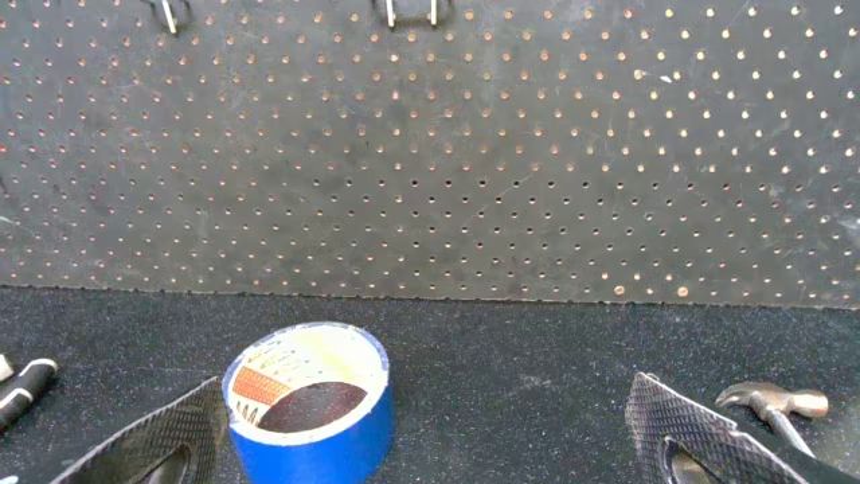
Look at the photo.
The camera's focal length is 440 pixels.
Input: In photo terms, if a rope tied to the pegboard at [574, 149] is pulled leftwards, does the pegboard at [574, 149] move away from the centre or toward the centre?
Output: Toward the centre
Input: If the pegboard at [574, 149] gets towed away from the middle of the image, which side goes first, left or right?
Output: Right
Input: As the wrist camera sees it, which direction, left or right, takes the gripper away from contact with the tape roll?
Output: Right
